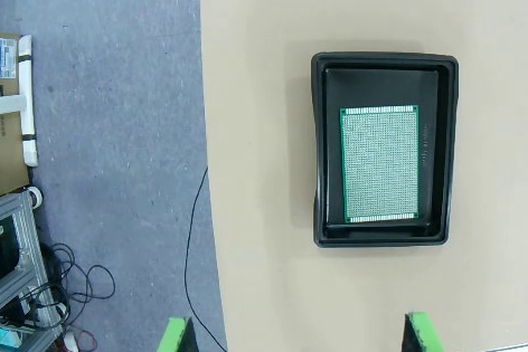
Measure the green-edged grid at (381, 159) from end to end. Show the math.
Real size ≈ 12.0 cm
Edges: (379, 106), (384, 220)
Size in pixels = √((384 − 379)² + (220 − 106)²) = 114 px
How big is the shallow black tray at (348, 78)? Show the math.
Real size ≈ 18.8 cm
Edges: (384, 53), (384, 245)
Size in pixels = 245 − 53 = 192 px
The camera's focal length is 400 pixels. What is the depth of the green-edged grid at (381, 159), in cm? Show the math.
Depth = focal length × real size ÷ size in pixels = 400 × 12.0 ÷ 114 = 42.1 cm
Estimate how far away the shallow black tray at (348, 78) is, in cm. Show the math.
Depth = focal length × real size ÷ size in pixels = 400 × 18.8 ÷ 192 = 39.2 cm
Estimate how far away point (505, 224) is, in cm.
42.4
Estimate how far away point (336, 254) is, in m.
0.43
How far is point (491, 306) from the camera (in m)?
0.45
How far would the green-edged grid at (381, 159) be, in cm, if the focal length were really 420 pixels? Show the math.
Depth = focal length × real size ÷ size in pixels = 420 × 12.0 ÷ 114 = 44.2 cm
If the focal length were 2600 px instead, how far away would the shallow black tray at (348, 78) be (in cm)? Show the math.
Depth = focal length × real size ÷ size in pixels = 2600 × 18.8 ÷ 192 = 254.6 cm
